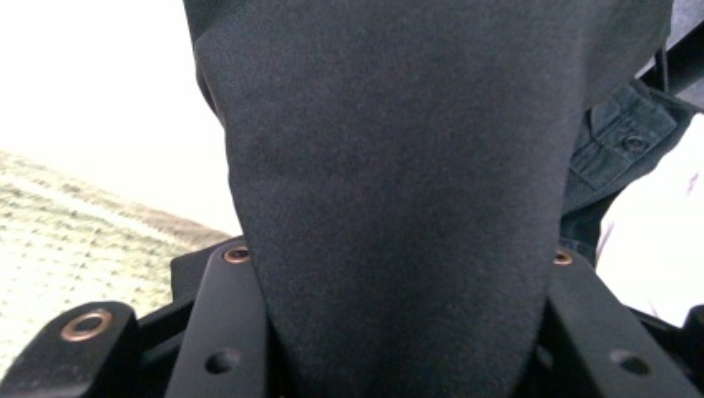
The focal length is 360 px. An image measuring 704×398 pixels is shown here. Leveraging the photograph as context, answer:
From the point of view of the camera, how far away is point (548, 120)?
0.07m

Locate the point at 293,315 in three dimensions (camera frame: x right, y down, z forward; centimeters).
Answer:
(-1.1, 2.2, 6.7)

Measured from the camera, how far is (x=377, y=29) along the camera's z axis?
7.3 cm

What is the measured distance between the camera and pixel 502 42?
0.226ft

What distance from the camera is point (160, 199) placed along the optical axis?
0.31 metres

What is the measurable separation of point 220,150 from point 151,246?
0.10m

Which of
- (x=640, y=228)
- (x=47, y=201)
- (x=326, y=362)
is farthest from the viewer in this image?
(x=640, y=228)

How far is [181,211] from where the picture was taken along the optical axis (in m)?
0.31

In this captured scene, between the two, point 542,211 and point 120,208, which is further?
point 120,208

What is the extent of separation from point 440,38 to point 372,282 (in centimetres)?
4.9

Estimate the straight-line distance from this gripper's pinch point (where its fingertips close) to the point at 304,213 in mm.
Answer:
46

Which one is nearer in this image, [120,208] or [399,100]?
[399,100]

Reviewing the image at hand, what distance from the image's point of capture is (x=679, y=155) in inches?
14.02

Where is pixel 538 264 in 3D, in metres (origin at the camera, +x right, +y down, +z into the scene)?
(0.034, 0.012, 0.064)

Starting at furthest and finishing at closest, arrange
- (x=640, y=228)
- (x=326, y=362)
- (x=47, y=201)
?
1. (x=640, y=228)
2. (x=47, y=201)
3. (x=326, y=362)

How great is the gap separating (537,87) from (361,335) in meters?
0.06

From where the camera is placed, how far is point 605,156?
14.54 inches

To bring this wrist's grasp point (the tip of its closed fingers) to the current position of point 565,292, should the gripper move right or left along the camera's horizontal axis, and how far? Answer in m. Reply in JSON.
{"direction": "right", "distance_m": 0.031}

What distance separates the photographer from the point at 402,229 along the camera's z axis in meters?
0.07

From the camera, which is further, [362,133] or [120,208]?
[120,208]

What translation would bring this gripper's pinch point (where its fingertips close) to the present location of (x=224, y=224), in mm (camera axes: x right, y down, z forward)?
(-119, 16, 199)

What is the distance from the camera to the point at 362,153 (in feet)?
0.23

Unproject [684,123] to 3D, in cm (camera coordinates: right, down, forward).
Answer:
(34.9, -7.8, 37.2)

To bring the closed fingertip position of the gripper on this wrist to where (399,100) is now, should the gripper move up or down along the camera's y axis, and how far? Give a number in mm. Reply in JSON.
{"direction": "up", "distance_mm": 26}

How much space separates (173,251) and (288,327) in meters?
0.27

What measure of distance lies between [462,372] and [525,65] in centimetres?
5.7

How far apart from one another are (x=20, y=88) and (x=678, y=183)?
0.62m
